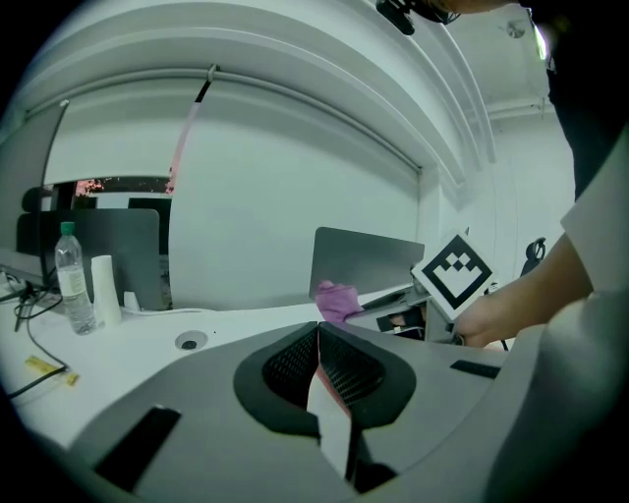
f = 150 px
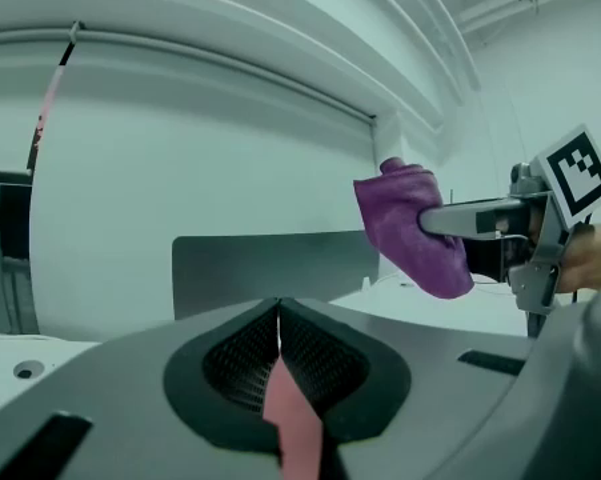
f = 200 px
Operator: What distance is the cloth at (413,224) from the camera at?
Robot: Around 8.0 inches
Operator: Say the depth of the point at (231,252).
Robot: Around 18.4 inches
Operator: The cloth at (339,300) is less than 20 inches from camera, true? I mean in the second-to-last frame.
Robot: Yes
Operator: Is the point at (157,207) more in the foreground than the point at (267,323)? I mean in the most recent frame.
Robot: No
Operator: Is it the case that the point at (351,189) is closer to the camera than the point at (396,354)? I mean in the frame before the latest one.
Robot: No
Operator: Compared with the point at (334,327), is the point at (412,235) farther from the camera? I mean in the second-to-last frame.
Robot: Yes
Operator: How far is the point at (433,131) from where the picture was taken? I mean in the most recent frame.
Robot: Around 67.4 inches
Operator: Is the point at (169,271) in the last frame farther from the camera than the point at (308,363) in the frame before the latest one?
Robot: Yes
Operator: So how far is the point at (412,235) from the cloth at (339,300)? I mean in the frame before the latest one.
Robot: Around 52.4 inches
